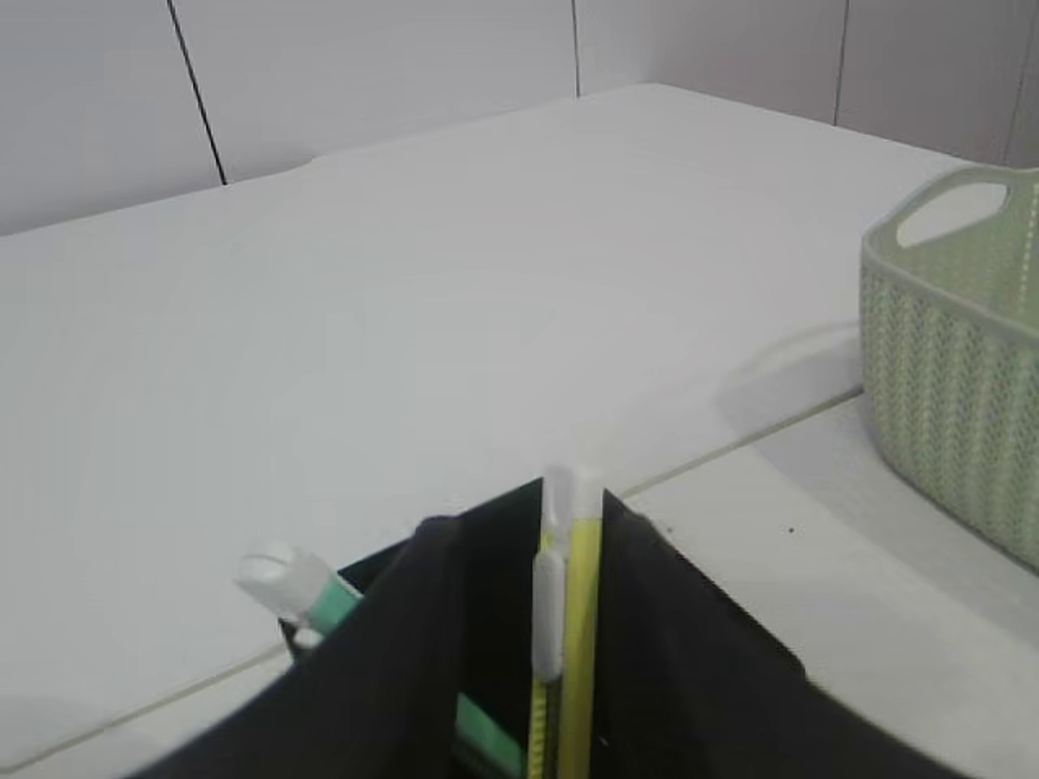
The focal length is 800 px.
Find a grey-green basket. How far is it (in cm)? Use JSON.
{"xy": [950, 301], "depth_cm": 25.6}
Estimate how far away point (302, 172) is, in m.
0.764
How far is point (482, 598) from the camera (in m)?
0.181
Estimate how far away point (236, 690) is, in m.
0.270
